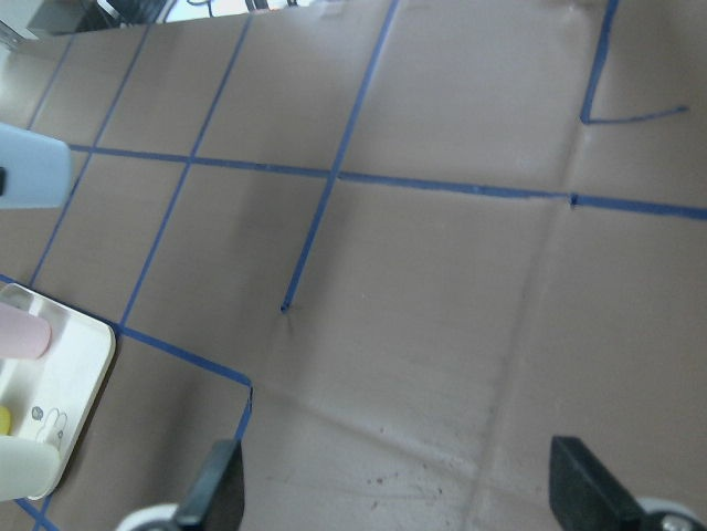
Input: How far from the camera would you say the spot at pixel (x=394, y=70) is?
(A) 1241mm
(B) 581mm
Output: B
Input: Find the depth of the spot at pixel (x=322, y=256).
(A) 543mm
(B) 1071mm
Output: A
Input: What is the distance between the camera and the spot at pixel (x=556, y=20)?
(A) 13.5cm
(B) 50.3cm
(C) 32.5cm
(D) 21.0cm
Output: B
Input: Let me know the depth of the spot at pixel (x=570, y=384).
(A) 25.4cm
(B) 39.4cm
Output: B
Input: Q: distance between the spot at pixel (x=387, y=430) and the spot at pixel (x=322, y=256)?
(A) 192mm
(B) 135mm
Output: A
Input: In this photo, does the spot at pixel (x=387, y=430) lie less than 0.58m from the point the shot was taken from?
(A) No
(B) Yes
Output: B
